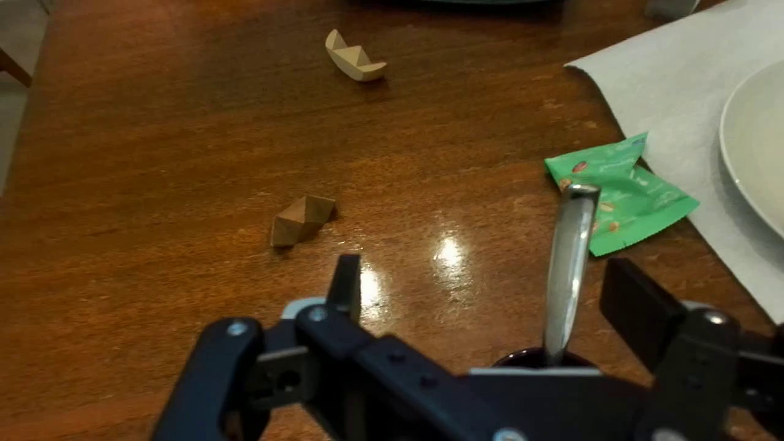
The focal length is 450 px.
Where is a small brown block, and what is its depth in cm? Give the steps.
Location: (303, 221)
Edge pixels: (270, 242), (328, 198)
Size in pixels = √((328 - 270)² + (242 - 198)²) = 73 px
Real size ≈ 5.9 cm
Distance from the camera = focal length × real size / size in pixels = 450 × 5.9 / 73 = 36.4 cm
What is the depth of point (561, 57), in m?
0.446
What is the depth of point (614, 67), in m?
0.423
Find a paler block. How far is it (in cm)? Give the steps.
Location: (355, 59)
Edge pixels: (325, 41), (379, 78)
Size in pixels = √((379 - 325)² + (78 - 41)²) = 65 px
Real size ≈ 6.8 cm
Distance from the camera = focal length × real size / size in pixels = 450 × 6.8 / 65 = 47.1 cm
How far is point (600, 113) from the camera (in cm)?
41.1
